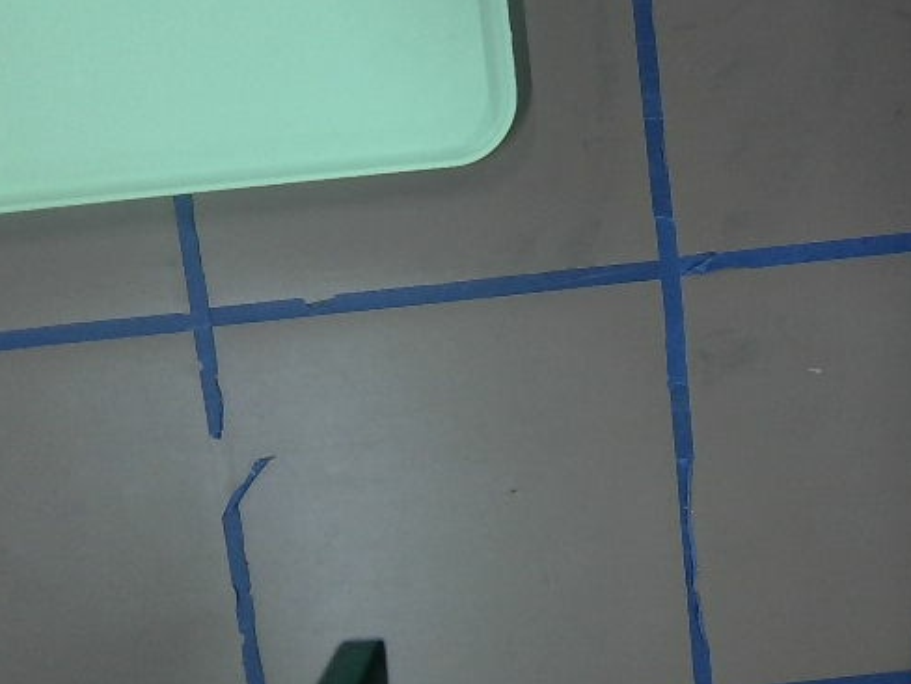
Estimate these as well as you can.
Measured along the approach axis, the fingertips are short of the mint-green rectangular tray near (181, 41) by 0.284 meters.
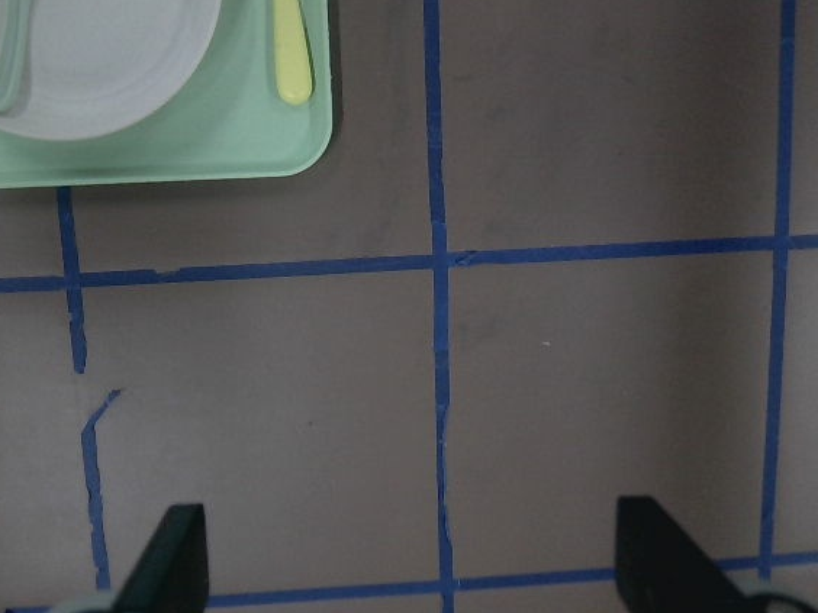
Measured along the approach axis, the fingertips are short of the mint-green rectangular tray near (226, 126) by 0.284 meters.
